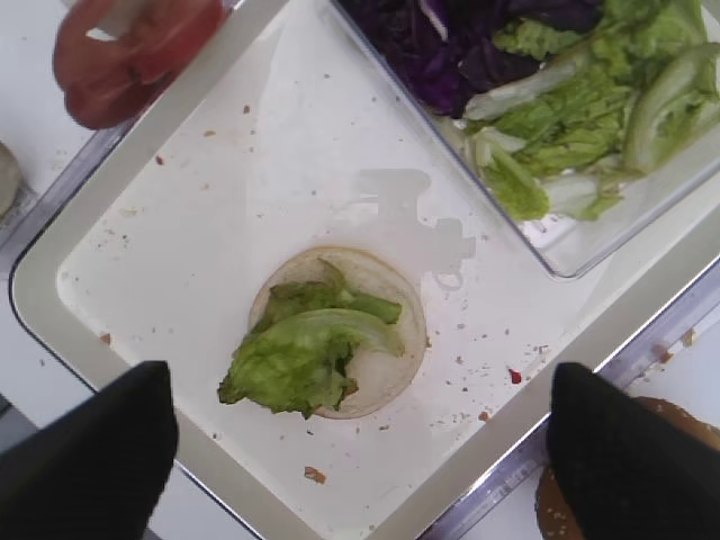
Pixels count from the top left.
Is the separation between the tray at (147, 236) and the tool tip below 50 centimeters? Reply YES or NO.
YES.
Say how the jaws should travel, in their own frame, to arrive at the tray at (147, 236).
11.7 centimeters left / 2.9 centimeters down / 18.6 centimeters forward.
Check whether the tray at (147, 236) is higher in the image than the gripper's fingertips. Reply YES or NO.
YES.
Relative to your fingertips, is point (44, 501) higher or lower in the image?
Lower.
